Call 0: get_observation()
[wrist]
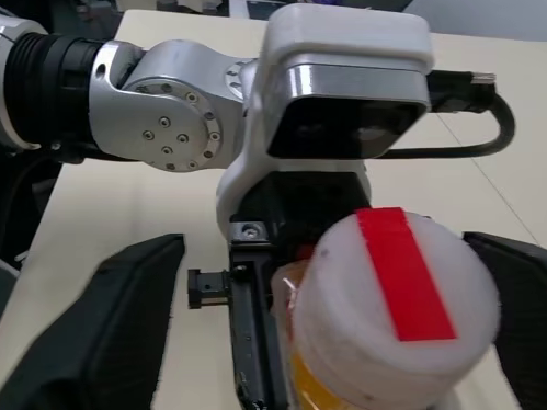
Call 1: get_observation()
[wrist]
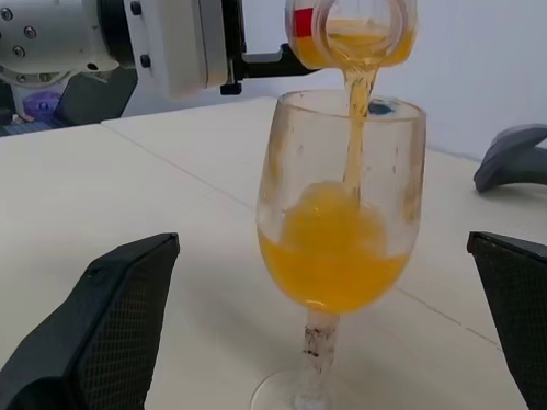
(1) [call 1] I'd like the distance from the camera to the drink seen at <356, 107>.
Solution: About 152 millimeters.
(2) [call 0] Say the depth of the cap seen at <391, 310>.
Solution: I'd estimate 74 millimeters.
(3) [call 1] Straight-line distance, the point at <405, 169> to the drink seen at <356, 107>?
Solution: Best guess: 30 millimeters.
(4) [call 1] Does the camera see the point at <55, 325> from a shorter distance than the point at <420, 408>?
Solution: Yes
